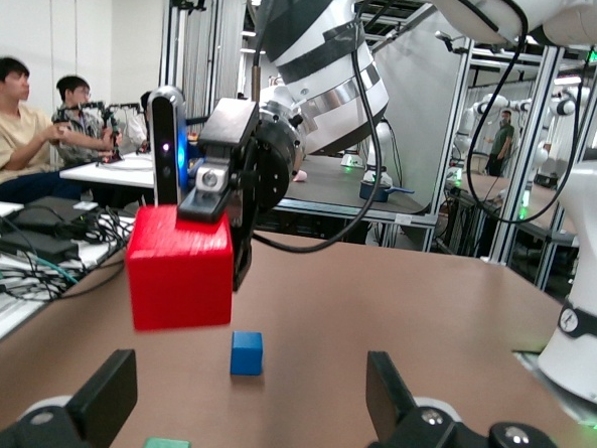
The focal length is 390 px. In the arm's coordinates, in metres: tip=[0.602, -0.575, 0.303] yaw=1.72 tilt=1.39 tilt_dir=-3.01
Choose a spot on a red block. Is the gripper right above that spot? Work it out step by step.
Red block: at (179, 267)
Going straight down, the gripper lands: below the image
Error right in the image: about -0.053 m
Error up in the image: about 0.090 m
Image right, in the arm's axes = (cos(yaw), sin(yaw)) = (cos(1.72), sin(1.72)) = (-0.149, 0.989)
Image up, in the arm's axes = (-sin(yaw), cos(yaw)) = (-0.989, -0.149)
Move = error right * image right + error up * image up = -0.053 * (-0.149, 0.989) + 0.090 * (-0.989, -0.149) = (-0.081, -0.066) m
Goal = tip + move = (0.602, -0.575) + (-0.081, -0.066) = (0.521, -0.641) m
Length of the move = sqrt((-0.081)^2 + (-0.066)^2) = 0.104 m
Lined up (within 0.02 m)? 0.104 >= 0.02, so no
